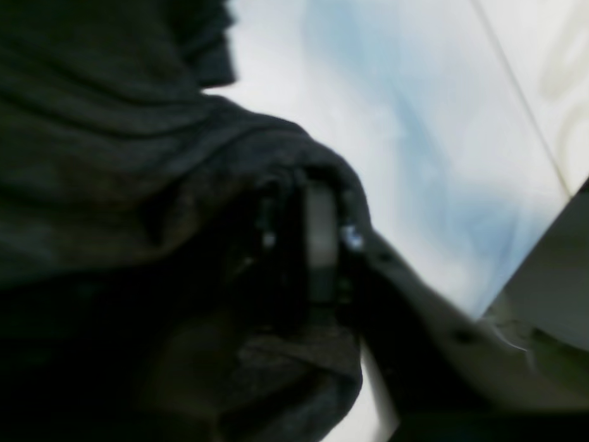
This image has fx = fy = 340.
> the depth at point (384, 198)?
Approximately 0.16 m.
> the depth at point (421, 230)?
Approximately 0.18 m.
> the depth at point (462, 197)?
Approximately 0.18 m.
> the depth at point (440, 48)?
Approximately 0.15 m.
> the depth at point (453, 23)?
Approximately 0.15 m.
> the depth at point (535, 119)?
Approximately 0.19 m.
